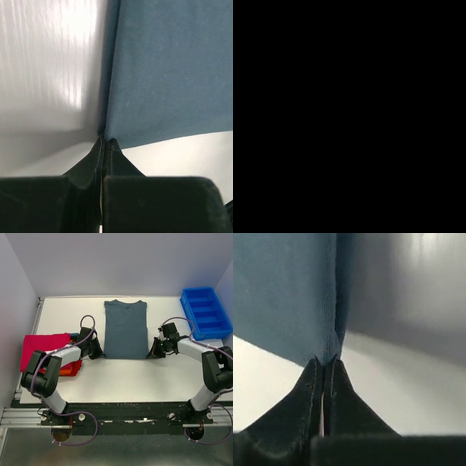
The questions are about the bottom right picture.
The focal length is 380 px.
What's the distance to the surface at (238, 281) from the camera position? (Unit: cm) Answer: 18
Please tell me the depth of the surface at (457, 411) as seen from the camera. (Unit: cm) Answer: 16
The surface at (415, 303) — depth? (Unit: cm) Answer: 14
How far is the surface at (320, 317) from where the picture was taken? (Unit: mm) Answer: 161
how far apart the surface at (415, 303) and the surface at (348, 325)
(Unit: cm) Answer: 4
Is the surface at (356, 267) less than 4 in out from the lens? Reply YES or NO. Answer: NO.
